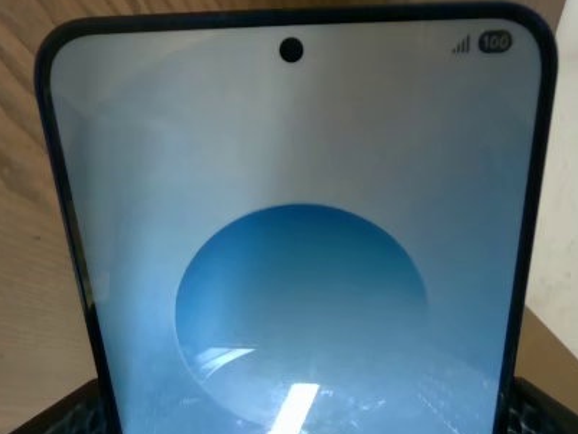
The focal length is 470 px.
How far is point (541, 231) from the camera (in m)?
0.65
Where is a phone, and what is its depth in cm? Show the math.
Position in the image: (299, 149)
Opposite edges: (73, 256), (530, 250)
Apparent size = √((530 - 73)² + (256 - 250)²) = 457 px
Real size ≈ 7.7 cm
Depth = focal length · real size / apparent size = 470 · 7.7 / 457 = 7.9 cm
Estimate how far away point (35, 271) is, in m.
0.25
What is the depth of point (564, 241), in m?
0.61
